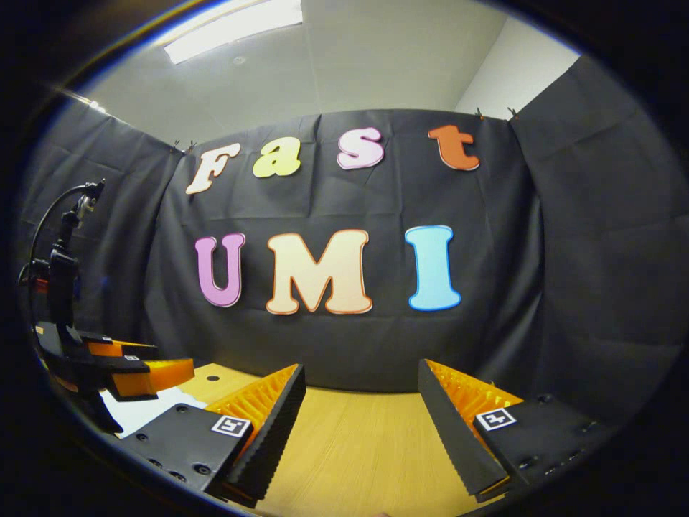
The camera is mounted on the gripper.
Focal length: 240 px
how much further is point <225, 120> than point <545, 184> from the cam
(in millimeters)

1455 millimeters

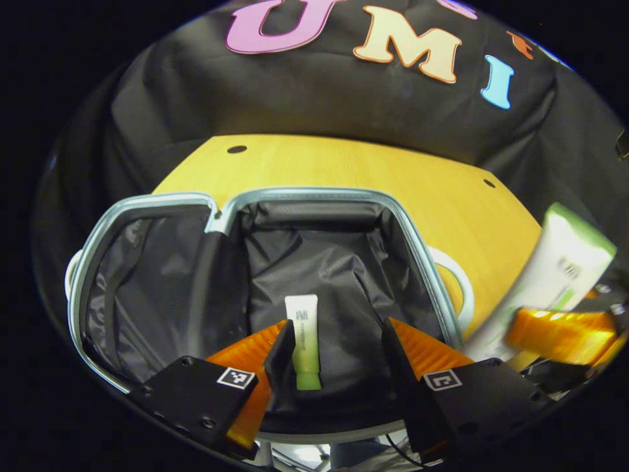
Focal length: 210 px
how much further is point <395, 148> than the green cap at pixel <308, 381> from the cam
(in millimeters)

448 millimeters

